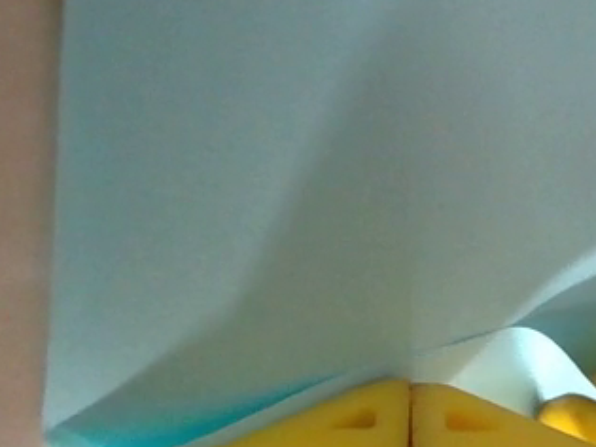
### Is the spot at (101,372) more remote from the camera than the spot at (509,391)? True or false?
false

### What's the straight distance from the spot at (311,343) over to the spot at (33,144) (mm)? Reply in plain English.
Straight-line distance, the spot at (311,343) to the spot at (33,144): 37 millimeters.

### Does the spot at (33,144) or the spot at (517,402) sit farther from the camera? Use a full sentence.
Depth comparison of the spot at (33,144) and the spot at (517,402): the farther is the spot at (517,402).

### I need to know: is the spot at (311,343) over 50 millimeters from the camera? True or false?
true

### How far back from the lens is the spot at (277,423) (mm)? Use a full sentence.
In camera coordinates, the spot at (277,423) has a depth of 82 millimeters.

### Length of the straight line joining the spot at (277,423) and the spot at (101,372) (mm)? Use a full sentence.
Between the spot at (277,423) and the spot at (101,372), the distance is 21 millimeters.

